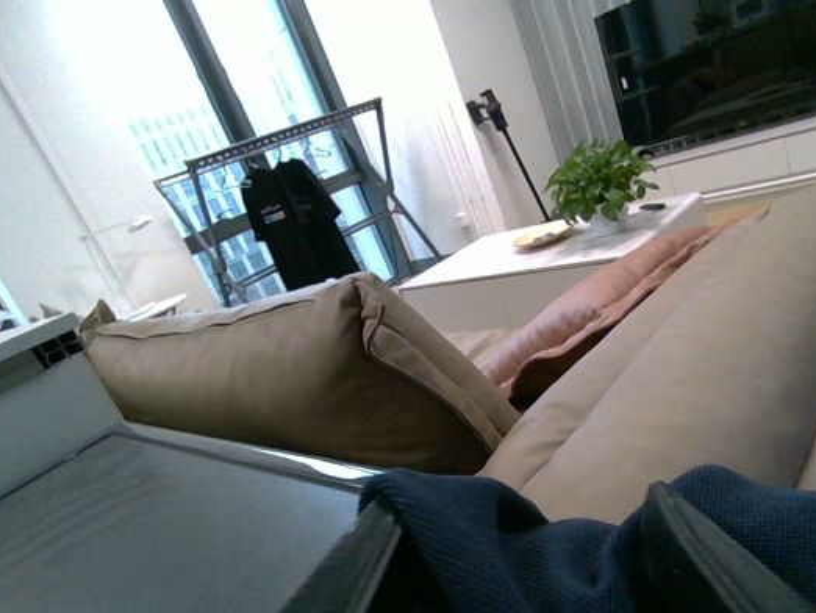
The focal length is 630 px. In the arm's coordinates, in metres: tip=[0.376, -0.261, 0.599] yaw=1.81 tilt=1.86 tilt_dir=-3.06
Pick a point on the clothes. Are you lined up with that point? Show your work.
Clothes: at (540, 612)
Spot straight below the gripper: (536, 523)
Error right in the picture ≈ -0.003 m
Error up in the picture ≈ -0.018 m
Picture right, in the arm's axes = (cos(yaw), sin(yaw)) = (cos(1.81), sin(1.81)) = (-0.237, 0.972)
Picture up, in the arm's axes = (-sin(yaw), cos(yaw)) = (-0.972, -0.237)
Move = error right × picture right + error up × picture up = -0.003 × (-0.237, 0.972) + (-0.018) × (-0.972, -0.237) = (0.018, 0.001) m
New position = tip + move = (0.376, -0.261) + (0.018, 0.001) = (0.394, -0.260) m
Length of the move = √(0.018² + 0.001²) = 0.018 m
Lined up (within 0.02 m)? 0.018 < 0.02, so yes
